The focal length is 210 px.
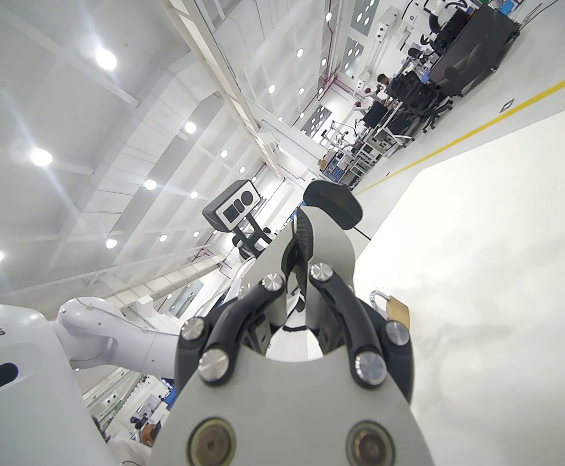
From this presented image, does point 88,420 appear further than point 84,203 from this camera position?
No

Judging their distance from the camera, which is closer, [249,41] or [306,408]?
[306,408]

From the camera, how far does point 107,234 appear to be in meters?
3.927

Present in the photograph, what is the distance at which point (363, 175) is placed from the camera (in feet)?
21.508

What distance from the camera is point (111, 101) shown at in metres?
2.770

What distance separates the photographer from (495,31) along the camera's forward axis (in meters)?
2.515

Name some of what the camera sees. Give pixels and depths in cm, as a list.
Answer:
- brass padlock [395,310]: 29.3 cm

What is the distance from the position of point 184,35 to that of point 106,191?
2765mm

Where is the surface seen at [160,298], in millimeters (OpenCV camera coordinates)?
(-3843, 2226, 6094)

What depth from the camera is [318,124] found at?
707.9 cm

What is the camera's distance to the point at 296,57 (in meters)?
5.366

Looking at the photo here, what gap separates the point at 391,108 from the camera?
4.832m

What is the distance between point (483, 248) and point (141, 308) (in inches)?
261.15

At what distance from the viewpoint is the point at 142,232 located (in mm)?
4767

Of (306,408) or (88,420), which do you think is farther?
(88,420)

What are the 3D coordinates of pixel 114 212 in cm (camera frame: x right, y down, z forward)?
(-329.0, -21.7, 377.7)

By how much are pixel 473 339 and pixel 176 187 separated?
18.184 feet

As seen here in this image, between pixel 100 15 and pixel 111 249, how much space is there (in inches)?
157.00
